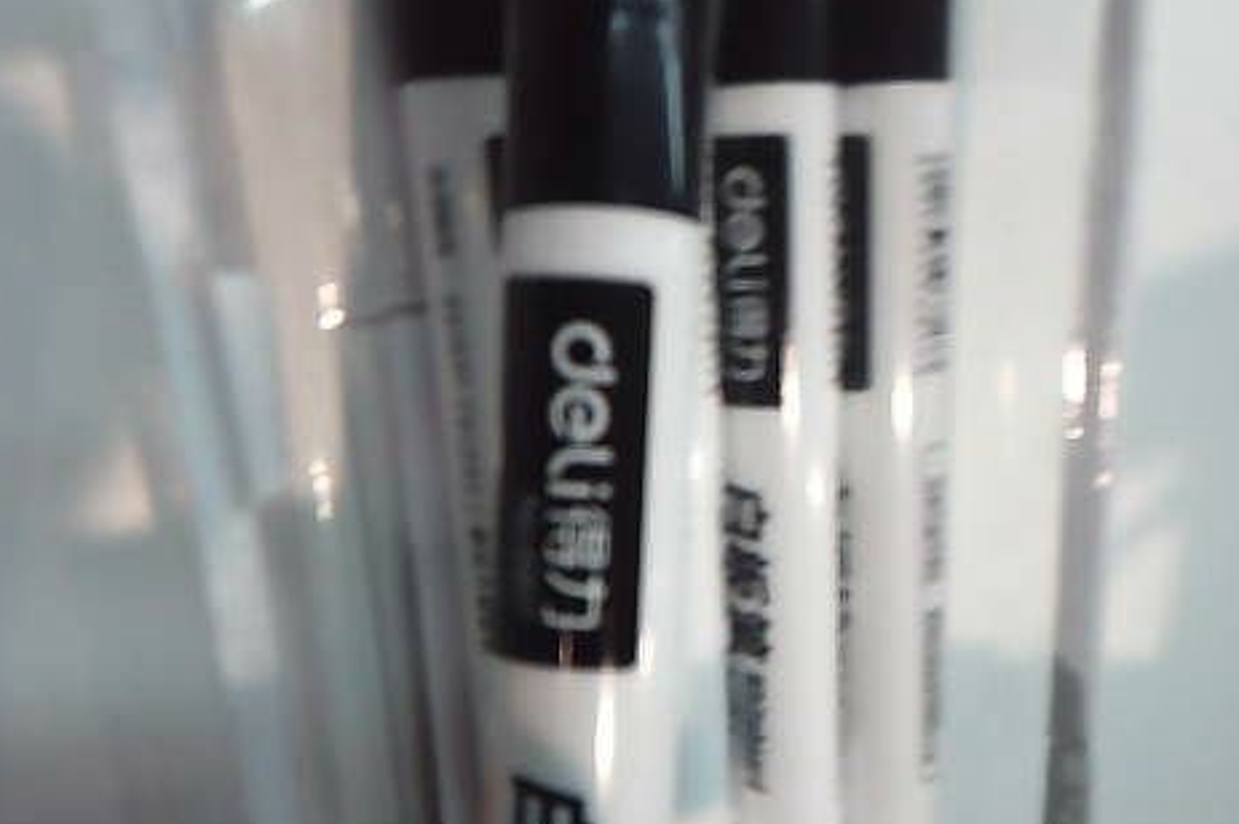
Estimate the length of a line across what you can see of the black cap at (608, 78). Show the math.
Actual size ≈ 1.3 cm
Edge pixels: (508, 77), (703, 80)
Size in pixels = √((703 − 508)² + (80 − 77)²) = 195 px
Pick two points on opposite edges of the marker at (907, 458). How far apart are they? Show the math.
Actual size ≈ 1.3 cm
Edge pixels: (844, 458), (945, 458)
Size in pixels = 945 − 844 = 101 px
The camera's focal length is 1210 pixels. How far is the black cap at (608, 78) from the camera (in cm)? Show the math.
Distance = focal length × actual size / size in pixels = 1210 × 1.3 / 195 = 8.1 cm
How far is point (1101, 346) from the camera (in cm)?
17.6
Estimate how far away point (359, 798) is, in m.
0.14
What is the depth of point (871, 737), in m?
0.15
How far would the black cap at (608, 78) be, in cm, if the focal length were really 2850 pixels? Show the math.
Distance = focal length × actual size / size in pixels = 2850 × 1.3 / 195 = 19.0 cm
